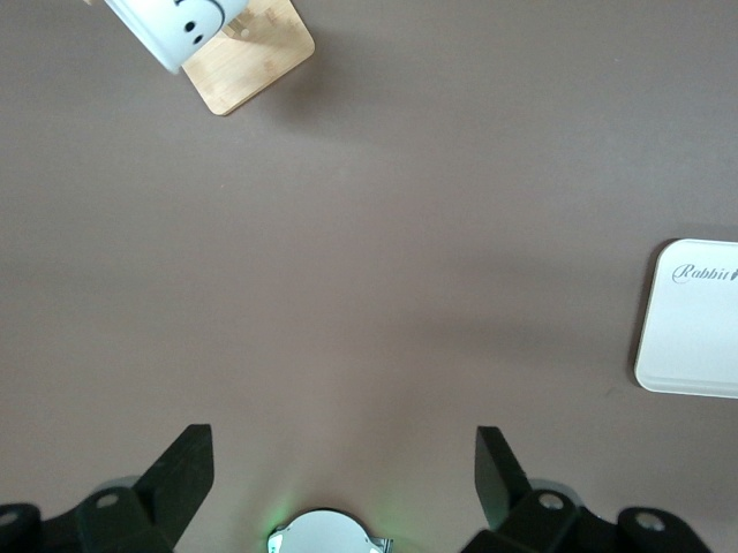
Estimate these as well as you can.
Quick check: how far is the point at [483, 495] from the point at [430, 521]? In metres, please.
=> 0.655
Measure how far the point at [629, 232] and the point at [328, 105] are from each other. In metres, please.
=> 0.436
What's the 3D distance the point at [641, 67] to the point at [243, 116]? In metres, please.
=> 0.510
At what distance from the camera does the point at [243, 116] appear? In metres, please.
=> 0.586
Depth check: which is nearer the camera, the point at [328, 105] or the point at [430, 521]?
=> point at [328, 105]
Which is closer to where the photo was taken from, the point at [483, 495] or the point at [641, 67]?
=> point at [483, 495]
